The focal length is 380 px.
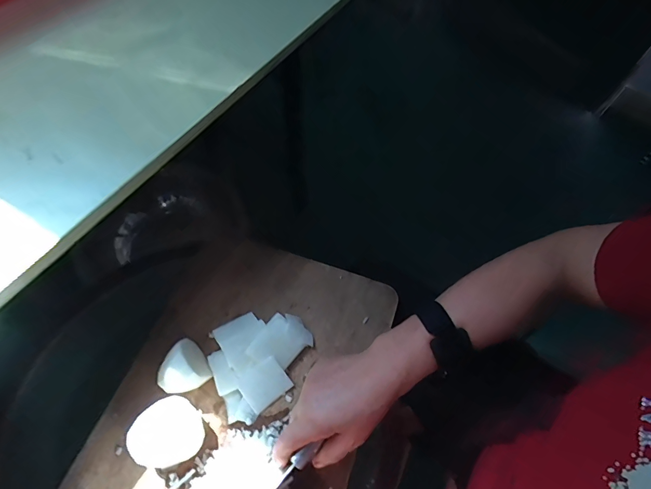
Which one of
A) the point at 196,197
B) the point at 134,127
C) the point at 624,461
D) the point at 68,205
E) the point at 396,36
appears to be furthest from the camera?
the point at 196,197

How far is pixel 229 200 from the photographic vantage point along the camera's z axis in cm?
129.0

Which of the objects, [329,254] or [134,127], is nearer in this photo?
[134,127]

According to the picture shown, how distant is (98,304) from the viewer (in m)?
0.562

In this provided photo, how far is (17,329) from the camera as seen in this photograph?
1.641ft

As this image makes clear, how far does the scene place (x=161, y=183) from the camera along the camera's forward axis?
3.919 ft

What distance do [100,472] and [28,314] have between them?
0.701 ft

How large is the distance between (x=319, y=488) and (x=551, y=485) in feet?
0.849

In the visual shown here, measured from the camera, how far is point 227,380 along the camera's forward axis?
466 millimetres

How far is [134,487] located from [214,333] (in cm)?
17.6

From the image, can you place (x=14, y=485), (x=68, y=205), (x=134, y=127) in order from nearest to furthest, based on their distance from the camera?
(x=68, y=205) → (x=134, y=127) → (x=14, y=485)

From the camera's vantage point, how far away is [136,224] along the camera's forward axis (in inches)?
45.73

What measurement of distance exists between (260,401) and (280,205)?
3.106 feet

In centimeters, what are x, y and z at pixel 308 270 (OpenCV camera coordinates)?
(-2.2, 3.7, 55.1)

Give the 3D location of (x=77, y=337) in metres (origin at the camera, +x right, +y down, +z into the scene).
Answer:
(-0.326, 0.123, 0.539)

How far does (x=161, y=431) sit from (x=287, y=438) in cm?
16.4

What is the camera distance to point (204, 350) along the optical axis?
50.1cm

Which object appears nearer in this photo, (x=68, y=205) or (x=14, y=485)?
(x=68, y=205)

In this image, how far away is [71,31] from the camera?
1.633 ft

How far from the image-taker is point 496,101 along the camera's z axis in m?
0.609

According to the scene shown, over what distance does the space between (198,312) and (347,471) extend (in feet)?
0.888

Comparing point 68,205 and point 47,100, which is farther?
point 47,100

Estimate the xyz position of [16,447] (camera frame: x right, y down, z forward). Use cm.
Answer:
(-35.4, 23.4, 47.5)
